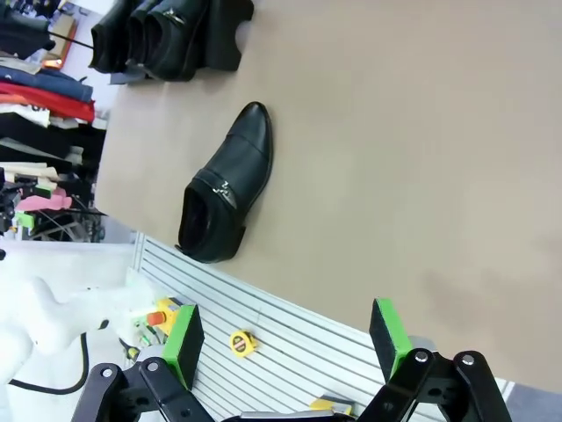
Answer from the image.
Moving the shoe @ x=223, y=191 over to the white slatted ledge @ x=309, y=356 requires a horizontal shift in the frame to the right.
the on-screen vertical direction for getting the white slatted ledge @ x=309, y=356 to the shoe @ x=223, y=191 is up
